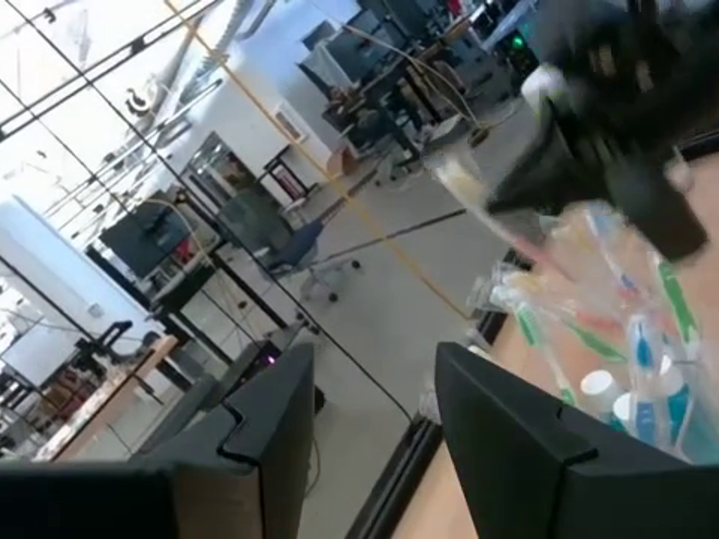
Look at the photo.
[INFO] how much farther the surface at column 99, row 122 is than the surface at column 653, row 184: 3.84 m.
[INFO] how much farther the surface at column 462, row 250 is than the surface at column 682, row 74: 2.66 m.
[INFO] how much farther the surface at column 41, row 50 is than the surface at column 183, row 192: 0.64 m.
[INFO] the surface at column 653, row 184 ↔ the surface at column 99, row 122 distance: 4.69 m.
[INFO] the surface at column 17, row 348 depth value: 2.81 m.
